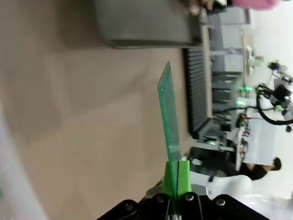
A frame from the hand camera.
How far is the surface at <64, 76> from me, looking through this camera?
12.9in.
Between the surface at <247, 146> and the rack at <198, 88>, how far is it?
87.2in.
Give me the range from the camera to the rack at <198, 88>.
30.9in.
